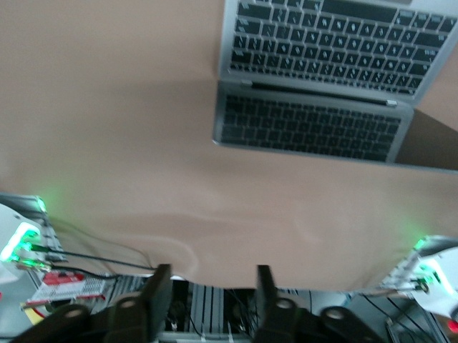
**Question:** After a 310 mm push forward along its pointing axis, is the end effector still shy of the laptop near 322,86?
**Answer:** no

**Question:** How much should the hand move in the plane normal to the approach direction to point right at the laptop near 322,86, in mm?
**Answer:** right by 140 mm, then up by 167 mm

